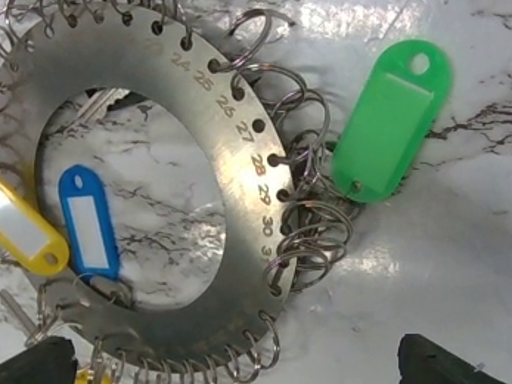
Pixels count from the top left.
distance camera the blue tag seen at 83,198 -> ~9.0 in
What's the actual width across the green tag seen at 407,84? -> ~0.9 in
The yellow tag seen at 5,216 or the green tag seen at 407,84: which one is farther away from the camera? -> the yellow tag
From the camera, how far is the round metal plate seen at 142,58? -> ~7.4 in
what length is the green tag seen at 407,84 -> ~1.9 in
